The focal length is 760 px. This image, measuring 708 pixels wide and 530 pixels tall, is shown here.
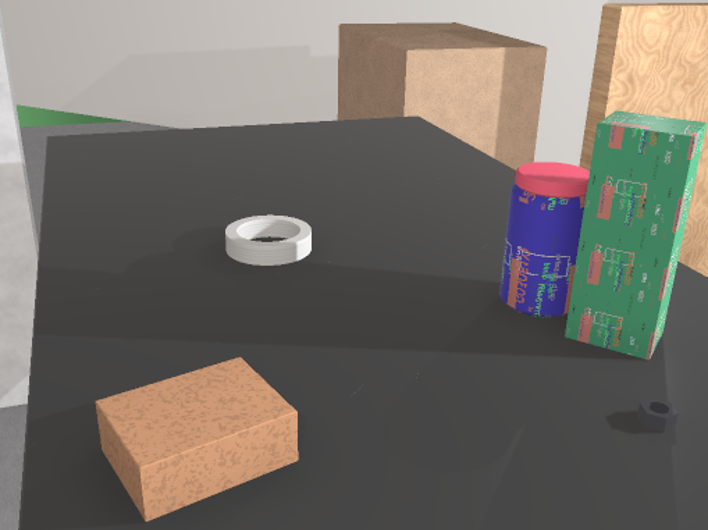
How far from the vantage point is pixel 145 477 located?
1.598ft

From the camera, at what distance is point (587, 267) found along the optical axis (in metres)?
0.702

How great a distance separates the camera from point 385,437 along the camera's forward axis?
1.929 ft

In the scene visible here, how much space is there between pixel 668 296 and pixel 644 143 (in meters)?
0.164

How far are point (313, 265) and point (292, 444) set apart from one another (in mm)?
358

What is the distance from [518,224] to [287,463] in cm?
34.1

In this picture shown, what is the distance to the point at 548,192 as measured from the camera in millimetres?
722

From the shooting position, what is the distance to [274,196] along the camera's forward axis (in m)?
1.103

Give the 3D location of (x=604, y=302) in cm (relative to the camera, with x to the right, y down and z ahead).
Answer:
(23.3, 3.5, 70.5)

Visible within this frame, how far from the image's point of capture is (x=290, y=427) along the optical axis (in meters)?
0.543

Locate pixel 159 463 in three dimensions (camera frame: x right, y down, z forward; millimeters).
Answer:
(-124, 127, 489)

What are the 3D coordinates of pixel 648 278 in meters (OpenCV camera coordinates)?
(0.263, 0.012, 0.675)

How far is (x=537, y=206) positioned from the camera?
2.389 feet

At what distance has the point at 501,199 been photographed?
1.115 m

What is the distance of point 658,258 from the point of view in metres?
0.665

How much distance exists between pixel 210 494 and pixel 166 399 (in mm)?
76

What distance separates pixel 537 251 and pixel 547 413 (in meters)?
0.184

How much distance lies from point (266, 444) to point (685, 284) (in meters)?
0.551
